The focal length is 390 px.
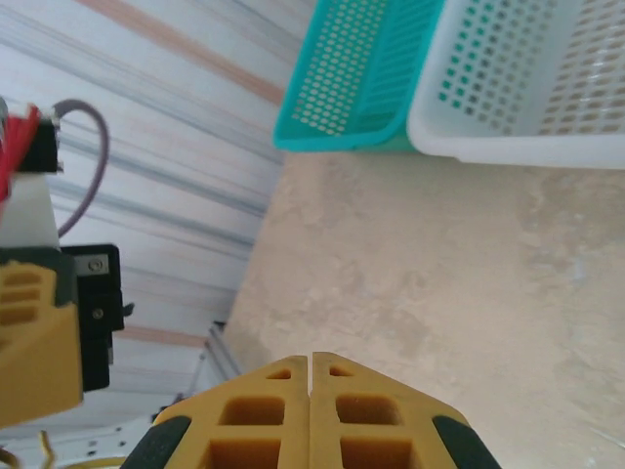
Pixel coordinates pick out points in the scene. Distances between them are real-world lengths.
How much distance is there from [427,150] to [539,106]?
123 mm

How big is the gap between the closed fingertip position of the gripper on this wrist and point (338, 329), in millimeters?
389

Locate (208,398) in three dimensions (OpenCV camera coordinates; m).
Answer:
(-0.019, 0.030, 0.070)

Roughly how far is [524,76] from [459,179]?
10.4 cm

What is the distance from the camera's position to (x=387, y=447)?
0.060m

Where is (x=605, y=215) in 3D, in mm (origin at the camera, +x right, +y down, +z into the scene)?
(210, -12, 270)

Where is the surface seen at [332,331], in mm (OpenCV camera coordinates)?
(28, 124, 480)

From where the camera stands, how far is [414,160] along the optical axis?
443 mm

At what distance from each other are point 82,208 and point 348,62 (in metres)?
0.493

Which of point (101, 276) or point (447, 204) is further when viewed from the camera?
point (447, 204)

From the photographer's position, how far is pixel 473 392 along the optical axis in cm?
31.4

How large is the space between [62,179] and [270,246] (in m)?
0.359

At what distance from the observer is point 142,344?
0.742m

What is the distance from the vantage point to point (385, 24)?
1.823 feet

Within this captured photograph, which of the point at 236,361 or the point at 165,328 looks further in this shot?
the point at 165,328

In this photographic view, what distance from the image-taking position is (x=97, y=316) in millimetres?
180

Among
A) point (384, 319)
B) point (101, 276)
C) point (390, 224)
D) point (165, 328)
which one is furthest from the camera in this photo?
point (165, 328)

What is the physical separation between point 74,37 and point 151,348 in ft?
1.828

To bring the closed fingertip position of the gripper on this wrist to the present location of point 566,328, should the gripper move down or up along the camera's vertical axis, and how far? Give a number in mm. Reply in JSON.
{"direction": "down", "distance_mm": 35}

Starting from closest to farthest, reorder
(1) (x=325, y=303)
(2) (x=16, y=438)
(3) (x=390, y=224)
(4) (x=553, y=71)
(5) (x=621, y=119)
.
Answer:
1. (5) (x=621, y=119)
2. (4) (x=553, y=71)
3. (3) (x=390, y=224)
4. (1) (x=325, y=303)
5. (2) (x=16, y=438)

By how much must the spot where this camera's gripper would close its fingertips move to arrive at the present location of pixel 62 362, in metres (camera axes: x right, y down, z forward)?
(-0.078, 0.007, 0.026)

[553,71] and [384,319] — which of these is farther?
[384,319]

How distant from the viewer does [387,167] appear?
1.576ft

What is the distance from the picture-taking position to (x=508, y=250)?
322 millimetres

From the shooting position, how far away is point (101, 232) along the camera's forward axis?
2.187ft

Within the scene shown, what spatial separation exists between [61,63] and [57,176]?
0.175 meters

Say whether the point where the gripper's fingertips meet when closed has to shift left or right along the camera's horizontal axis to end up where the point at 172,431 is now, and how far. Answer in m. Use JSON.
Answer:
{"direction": "left", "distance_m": 0.022}
